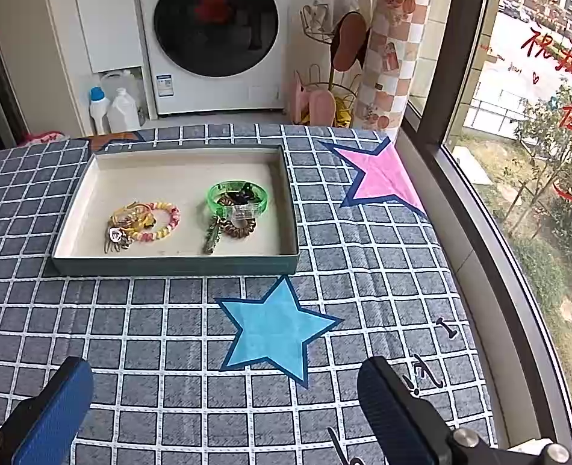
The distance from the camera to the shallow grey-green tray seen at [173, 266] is 39.5 centimetres.
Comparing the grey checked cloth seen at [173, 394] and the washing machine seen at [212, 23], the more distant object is the washing machine.
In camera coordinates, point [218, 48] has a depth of 136.5 centimetres.
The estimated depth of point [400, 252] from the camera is 46.6 centimetres.
